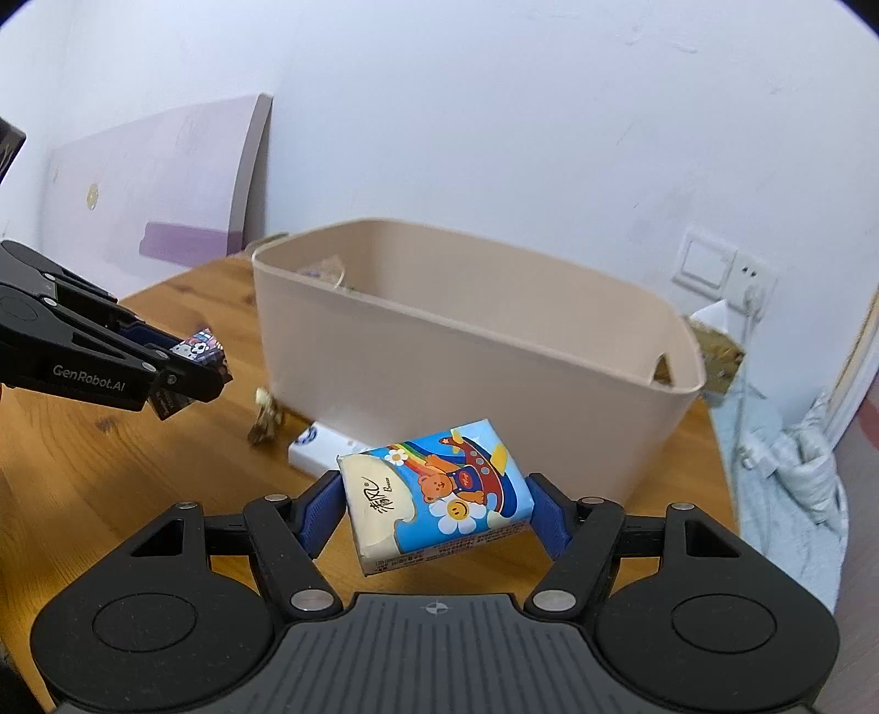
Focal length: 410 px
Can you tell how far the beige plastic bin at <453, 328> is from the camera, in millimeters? roughly 191 mm
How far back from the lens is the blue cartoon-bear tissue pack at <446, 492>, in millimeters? roughly 127 mm
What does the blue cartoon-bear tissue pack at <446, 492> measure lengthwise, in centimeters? roughly 5.7 cm
